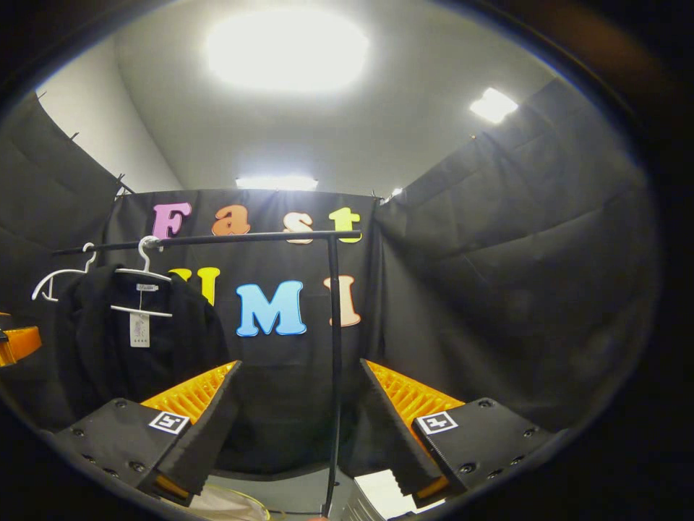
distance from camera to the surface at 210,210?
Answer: 1185 mm
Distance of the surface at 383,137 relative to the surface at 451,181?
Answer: 1830 mm
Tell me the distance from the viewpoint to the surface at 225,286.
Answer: 1010 mm
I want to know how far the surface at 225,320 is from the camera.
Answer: 938 mm
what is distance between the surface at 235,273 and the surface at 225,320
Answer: 279 mm
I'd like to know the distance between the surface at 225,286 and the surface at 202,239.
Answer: 692 mm
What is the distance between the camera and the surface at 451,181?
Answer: 833 mm
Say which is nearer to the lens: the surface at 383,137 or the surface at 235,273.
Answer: the surface at 235,273
